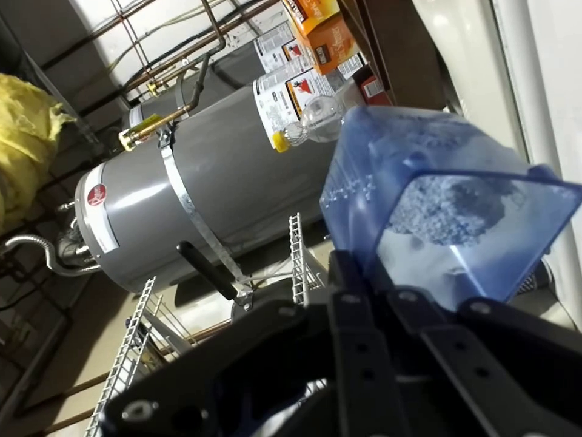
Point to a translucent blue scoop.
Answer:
<394, 149>
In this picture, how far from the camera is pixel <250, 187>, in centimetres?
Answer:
125.6 centimeters
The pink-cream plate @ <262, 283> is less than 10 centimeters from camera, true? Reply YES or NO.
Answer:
I don't see a pink-cream plate.
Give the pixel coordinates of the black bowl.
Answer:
I can't see the black bowl here.
